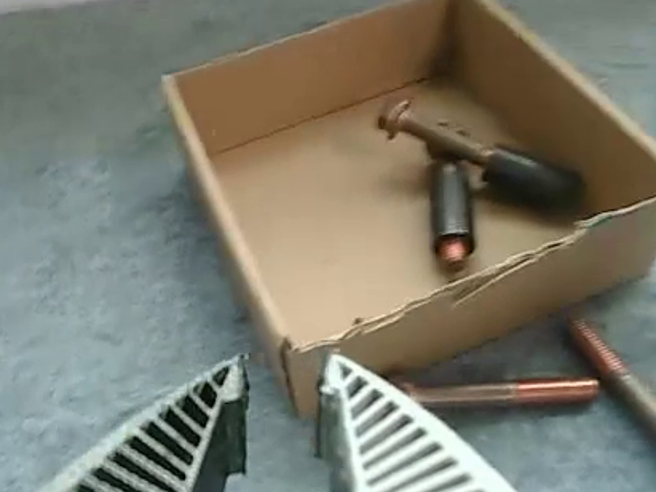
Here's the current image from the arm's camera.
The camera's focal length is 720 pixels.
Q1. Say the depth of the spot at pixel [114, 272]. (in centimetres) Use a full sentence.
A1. The spot at pixel [114, 272] lies at roughly 31.2 cm from the camera.

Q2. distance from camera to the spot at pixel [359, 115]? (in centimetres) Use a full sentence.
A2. The spot at pixel [359, 115] has a depth from the camera of 36.1 cm.

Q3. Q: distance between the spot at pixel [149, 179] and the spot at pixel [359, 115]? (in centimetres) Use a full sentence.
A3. The actual distance between the spot at pixel [149, 179] and the spot at pixel [359, 115] is close to 10.9 cm.

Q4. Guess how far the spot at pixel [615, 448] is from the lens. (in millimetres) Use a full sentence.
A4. The z-distance from the camera to the spot at pixel [615, 448] is 244 mm.

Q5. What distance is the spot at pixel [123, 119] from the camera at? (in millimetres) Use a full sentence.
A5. The estimated depth of the spot at pixel [123, 119] from the camera is 381 mm.

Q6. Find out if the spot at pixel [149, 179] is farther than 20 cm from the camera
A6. Yes

